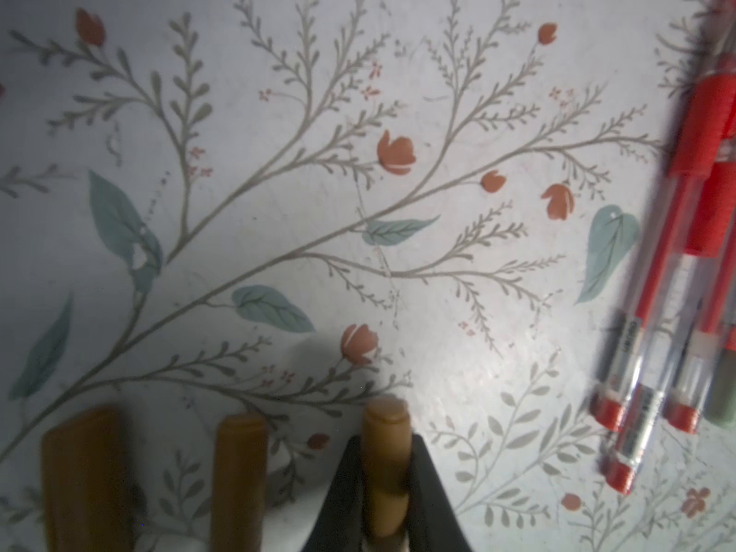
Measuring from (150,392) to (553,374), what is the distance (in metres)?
0.124

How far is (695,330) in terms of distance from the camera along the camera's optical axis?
11.0 cm

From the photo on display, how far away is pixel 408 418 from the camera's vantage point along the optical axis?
7.7 cm

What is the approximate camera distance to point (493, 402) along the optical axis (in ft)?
0.336

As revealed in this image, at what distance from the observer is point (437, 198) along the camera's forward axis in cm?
9.1

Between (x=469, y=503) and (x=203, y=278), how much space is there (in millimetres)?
110

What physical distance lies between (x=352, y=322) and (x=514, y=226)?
5.8cm

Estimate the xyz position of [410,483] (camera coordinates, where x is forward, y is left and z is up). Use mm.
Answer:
(80, -11, -50)

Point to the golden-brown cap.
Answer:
(386, 424)

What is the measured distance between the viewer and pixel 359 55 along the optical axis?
0.084 meters

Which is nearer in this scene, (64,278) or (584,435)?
(64,278)

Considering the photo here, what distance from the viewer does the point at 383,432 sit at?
0.074m

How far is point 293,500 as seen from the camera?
0.311 feet

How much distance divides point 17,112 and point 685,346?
0.213m

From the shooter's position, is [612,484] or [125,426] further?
[612,484]

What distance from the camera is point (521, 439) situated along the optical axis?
10.6 centimetres

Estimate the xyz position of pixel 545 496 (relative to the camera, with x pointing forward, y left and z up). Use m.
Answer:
(0.110, -0.065, -0.076)
